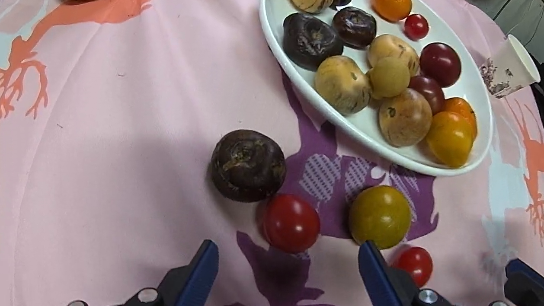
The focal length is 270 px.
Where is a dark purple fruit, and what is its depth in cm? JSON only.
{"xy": [248, 164], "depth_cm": 14.1}
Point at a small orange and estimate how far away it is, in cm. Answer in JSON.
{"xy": [390, 1], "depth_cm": 22.6}
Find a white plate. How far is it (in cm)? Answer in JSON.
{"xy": [477, 92], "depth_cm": 23.5}
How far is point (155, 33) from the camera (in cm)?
16.5
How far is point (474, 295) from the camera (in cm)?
18.4
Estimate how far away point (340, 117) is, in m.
0.150
